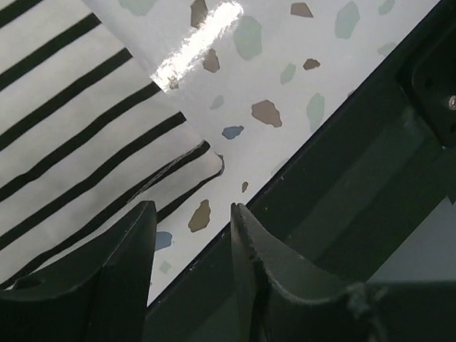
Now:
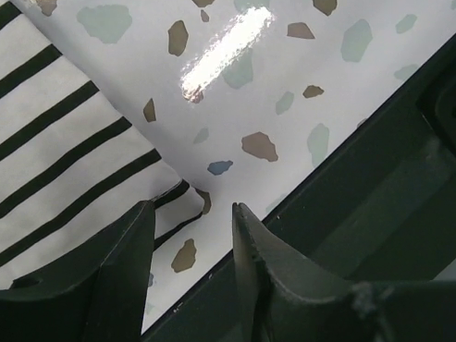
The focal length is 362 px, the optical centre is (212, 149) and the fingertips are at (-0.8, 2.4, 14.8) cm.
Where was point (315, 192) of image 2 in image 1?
[313, 155]
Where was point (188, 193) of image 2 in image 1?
[208, 154]
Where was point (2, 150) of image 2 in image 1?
[42, 111]
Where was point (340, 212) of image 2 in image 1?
[334, 173]
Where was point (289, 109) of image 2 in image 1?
[292, 80]
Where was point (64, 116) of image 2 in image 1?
[99, 81]
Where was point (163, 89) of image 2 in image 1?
[185, 58]
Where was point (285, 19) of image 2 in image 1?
out of view
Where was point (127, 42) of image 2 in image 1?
[154, 14]
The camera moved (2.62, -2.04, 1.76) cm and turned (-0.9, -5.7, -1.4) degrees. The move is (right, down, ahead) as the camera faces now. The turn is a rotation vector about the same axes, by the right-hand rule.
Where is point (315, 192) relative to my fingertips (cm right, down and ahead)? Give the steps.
Match in image 1: (313, 155)
Lens distortion: small
Without the rotation = (313, 155) rotated by (0.9, 5.7, 1.4) degrees = (353, 152)
Disparity in y = 152 - 192 = -40 px
Pixels from centre = 152 - 149 = 3 px
Depth = (focal length × move down - pixels from centre × move ahead) / disparity = (362 × (-2.04) - 3 × 1.76) / (-40) = (-738.48 - 5.28) / (-40) = -743.76 / (-40) = 18.6 cm
Right of the camera = (x - centre x) × depth / focal length = (315 - 212) × 18.6 / 362 = 5.3 cm
Down from the camera = (y - centre y) × depth / focal length = (192 - 149) × 18.6 / 362 = 2.2 cm
From the fingertips = (right, down, depth) - fingertips = (5.3, 2.2, 18.6) - (-0.8, 2.4, 14.8) = (6.1, -0.2, 3.8) cm
Would the fingertips close on that exact spot? no
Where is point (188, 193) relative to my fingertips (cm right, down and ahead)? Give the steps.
Match in image 1: (208, 154)
Lens distortion: small
Without the rotation = (208, 154) rotated by (0.9, 5.7, 1.4) degrees = (244, 149)
Disparity in x = 244 - 188 = 56 px
Pixels from centre = 244 - 212 = 32 px
Depth = (focal length × move right - pixels from centre × move ahead) / disparity = (362 × 2.62 - 32 × 1.76) / 56 = (948.44 - 56.32) / 56 = 892.12 / 56 = 15.9 cm
Right of the camera = (x - centre x) × depth / focal length = (188 - 212) × 15.9 / 362 = -1.1 cm
Down from the camera = (y - centre y) × depth / focal length = (193 - 149) × 15.9 / 362 = 1.9 cm
From the fingertips = (right, down, depth) - fingertips = (-1.1, 1.9, 15.9) - (-0.8, 2.4, 14.8) = (-0.3, -0.5, 1.1) cm
Would the fingertips close on that exact spot? maybe
